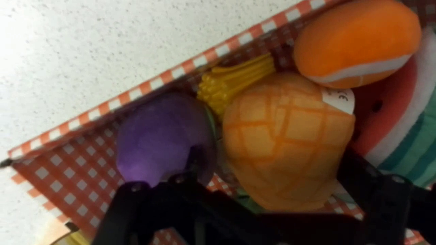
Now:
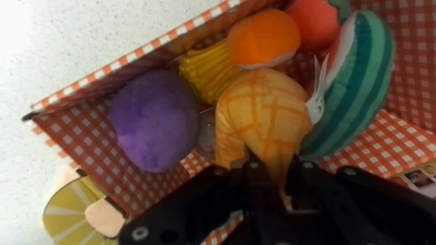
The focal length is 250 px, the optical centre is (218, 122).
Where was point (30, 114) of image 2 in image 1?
[8, 160]
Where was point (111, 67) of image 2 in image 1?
[110, 106]
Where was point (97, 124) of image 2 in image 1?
[95, 161]
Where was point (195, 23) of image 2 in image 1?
[218, 52]
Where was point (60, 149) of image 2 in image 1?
[45, 200]
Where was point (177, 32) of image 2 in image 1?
[194, 64]
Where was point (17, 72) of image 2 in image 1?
[7, 96]
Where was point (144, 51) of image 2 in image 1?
[151, 86]
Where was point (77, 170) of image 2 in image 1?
[67, 224]
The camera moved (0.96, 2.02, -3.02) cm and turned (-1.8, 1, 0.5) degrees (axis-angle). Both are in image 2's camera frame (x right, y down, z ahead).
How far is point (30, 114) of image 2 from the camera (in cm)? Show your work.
Match in image 1: (8, 160)
Lens distortion: small
Without the rotation = (8, 160) rotated by (1.8, -1, -0.5) degrees = (2, 154)
Shift in y = 154 - 114 = 40 px
Pixels from centre = 154 - 122 = 32 px
Depth = (focal length × move down - pixels from centre × move ahead) / shift = (250 × 2.02 - 32 × (-3.02)) / 40 = (505 - (-96.64)) / 40 = 601.64 / 40 = 15.0 cm
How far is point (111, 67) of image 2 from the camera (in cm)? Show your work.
Match in image 1: (110, 106)
Lens distortion: small
Without the rotation = (110, 106) rotated by (1.8, -1, -0.5) degrees = (104, 99)
Shift in y = 99 - 67 = 32 px
Pixels from centre = 99 - 122 = -23 px
Depth = (focal length × move down - pixels from centre × move ahead) / shift = (250 × 2.02 - (-23) × (-3.02)) / 32 = (505 - 69.46) / 32 = 435.54 / 32 = 13.6 cm
